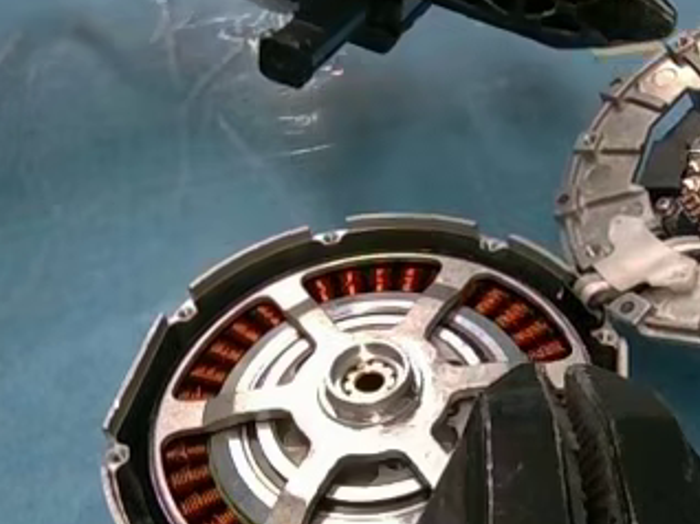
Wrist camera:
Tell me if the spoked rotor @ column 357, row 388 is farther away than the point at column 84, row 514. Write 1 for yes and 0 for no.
0
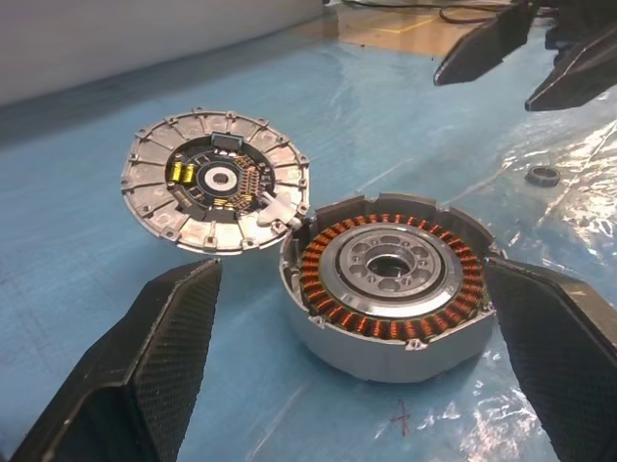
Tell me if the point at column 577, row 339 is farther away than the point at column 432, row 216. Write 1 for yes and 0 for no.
0
